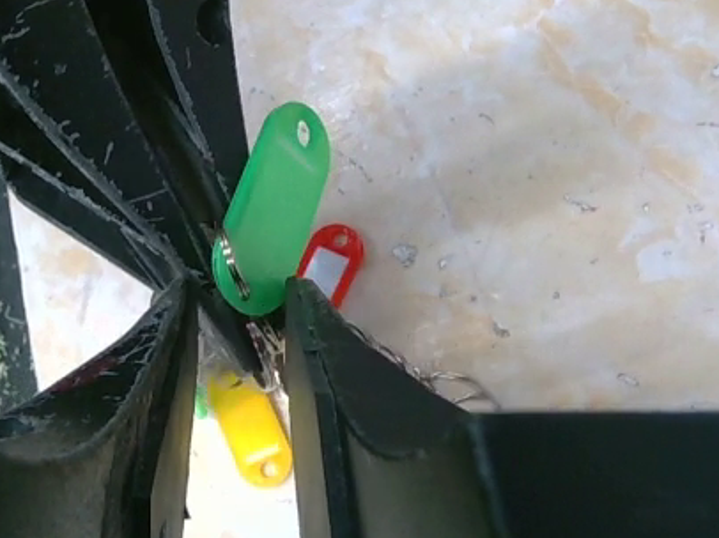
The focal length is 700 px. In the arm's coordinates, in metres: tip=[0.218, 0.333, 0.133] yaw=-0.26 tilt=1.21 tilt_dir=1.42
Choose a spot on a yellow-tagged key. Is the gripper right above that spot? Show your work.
Yellow-tagged key: at (254, 436)
Spot straight below the gripper: (246, 292)
Gap right in the picture ≈ -0.029 m
Gap up in the picture ≈ -0.030 m
Picture right, in the arm's axes = (cos(yaw), sin(yaw)) = (cos(-0.26), sin(-0.26)) = (0.966, -0.257)
Picture up, in the arm's axes = (-sin(yaw), cos(yaw)) = (0.257, 0.966)
Move = gap right × picture right + gap up × picture up = -0.029 × (0.966, -0.257) + (-0.030) × (0.257, 0.966) = (-0.036, -0.022) m
New position = tip + move = (0.218, 0.333) + (-0.036, -0.022) = (0.182, 0.311) m
Length of the move = √((-0.036)² + (-0.022)²) = 0.042 m
Lined up (within 0.02 m)? 0.042 ≥ 0.02, so no
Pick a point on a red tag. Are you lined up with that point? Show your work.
Red tag: at (332, 259)
Spot straight below the gripper: (246, 292)
Gap right in the picture ≈ -0.002 m
Gap up in the picture ≈ 0.035 m
Picture right, in the arm's axes = (cos(yaw), sin(yaw)) = (cos(-0.26), sin(-0.26)) = (0.966, -0.257)
Picture up, in the arm's axes = (-sin(yaw), cos(yaw)) = (0.257, 0.966)
Move = gap right × picture right + gap up × picture up = -0.002 × (0.966, -0.257) + 0.035 × (0.257, 0.966) = (0.007, 0.034) m
New position = tip + move = (0.218, 0.333) + (0.007, 0.034) = (0.225, 0.367) m
Length of the move = √(0.007² + 0.034²) = 0.035 m
Lined up (within 0.02 m)? 0.035 ≥ 0.02, so no
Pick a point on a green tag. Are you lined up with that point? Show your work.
Green tag: at (270, 218)
Spot straight below the gripper: (246, 292)
Gap right in the picture ≈ 0.007 m
Gap up in the picture ≈ 0.014 m
Picture right, in the arm's axes = (cos(yaw), sin(yaw)) = (cos(-0.26), sin(-0.26)) = (0.966, -0.257)
Picture up, in the arm's axes = (-sin(yaw), cos(yaw)) = (0.257, 0.966)
Move = gap right × picture right + gap up × picture up = 0.007 × (0.966, -0.257) + 0.014 × (0.257, 0.966) = (0.010, 0.012) m
New position = tip + move = (0.218, 0.333) + (0.010, 0.012) = (0.228, 0.345) m
Length of the move = √(0.010² + 0.012²) = 0.016 m
Lined up (within 0.02 m)? 0.016 < 0.02, so yes
